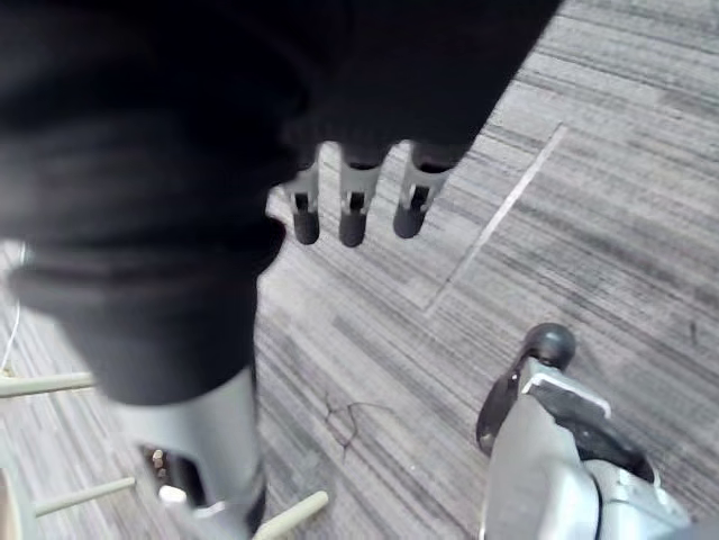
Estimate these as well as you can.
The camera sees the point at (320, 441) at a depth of 59.5 cm.
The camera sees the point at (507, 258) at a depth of 47.2 cm.
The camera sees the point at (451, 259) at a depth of 51.0 cm.
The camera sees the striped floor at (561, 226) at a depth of 44.5 cm.
